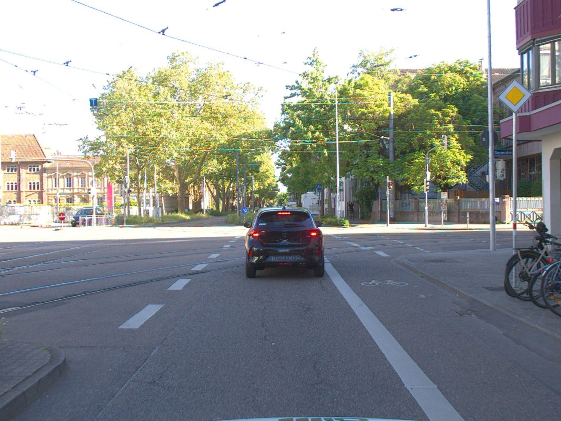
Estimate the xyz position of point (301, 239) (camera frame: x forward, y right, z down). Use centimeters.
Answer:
(1129, 42, 55)

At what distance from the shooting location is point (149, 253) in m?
19.4

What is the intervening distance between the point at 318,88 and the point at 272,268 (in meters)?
36.8

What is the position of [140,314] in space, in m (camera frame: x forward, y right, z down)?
(8.16, -2.00, 1.41)

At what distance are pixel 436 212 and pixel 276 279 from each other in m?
34.5

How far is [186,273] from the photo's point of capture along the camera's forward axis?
1301 centimetres

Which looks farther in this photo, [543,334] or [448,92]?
[448,92]

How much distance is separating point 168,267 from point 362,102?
110 ft

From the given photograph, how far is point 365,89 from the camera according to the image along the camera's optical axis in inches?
1792

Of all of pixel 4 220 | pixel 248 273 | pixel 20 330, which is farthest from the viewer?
pixel 4 220

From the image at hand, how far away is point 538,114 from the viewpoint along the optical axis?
51.5 feet

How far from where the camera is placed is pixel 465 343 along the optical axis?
20.7 ft

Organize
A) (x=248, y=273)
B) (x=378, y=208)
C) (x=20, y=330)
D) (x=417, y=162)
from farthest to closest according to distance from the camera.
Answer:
(x=378, y=208) > (x=417, y=162) > (x=248, y=273) > (x=20, y=330)

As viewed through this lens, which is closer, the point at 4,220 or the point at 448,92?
the point at 448,92

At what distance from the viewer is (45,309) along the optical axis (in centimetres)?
870

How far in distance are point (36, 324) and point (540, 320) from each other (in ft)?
21.2

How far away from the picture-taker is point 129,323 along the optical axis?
754cm

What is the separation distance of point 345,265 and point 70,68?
30.2 feet

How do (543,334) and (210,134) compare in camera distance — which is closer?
(543,334)

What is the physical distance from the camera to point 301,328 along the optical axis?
718 cm

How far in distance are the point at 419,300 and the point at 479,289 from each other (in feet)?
3.68

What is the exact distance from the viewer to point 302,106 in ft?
152

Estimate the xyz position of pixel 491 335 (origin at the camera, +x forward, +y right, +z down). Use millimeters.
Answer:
(6701, 2511, 1419)
